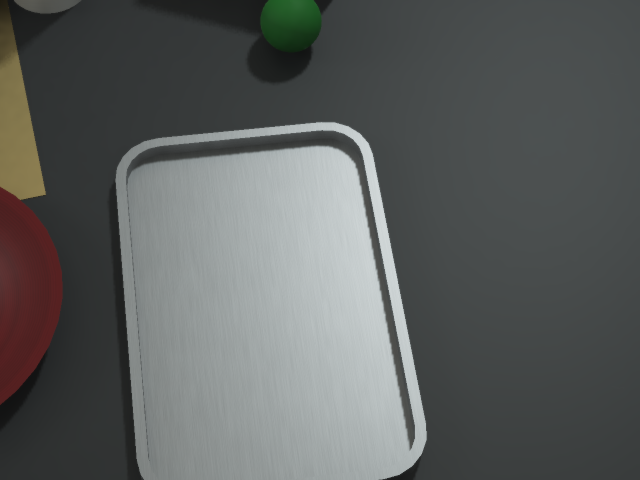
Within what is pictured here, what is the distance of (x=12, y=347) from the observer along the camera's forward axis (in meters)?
0.820

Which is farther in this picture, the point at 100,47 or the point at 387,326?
the point at 100,47

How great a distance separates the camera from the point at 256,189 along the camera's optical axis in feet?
2.941

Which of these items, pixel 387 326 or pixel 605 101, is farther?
pixel 605 101

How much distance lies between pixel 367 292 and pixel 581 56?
0.824ft

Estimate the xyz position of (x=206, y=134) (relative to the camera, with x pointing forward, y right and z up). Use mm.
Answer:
(907, -76, 70)

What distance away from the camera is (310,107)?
0.937 m

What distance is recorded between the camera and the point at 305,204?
2.924 feet

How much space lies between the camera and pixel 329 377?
0.826m

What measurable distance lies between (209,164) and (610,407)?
0.303 m

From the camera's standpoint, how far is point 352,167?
908 millimetres

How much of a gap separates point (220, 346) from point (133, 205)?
11.9 cm

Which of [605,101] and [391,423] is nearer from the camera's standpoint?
[391,423]

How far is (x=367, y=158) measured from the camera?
0.900 metres

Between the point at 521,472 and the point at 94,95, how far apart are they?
1.269 ft

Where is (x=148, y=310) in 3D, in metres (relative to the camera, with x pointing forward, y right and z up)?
(0.846, -0.107, -0.044)

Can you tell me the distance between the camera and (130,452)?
80.0 cm

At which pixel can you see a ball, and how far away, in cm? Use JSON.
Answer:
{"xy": [291, 24], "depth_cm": 92.8}
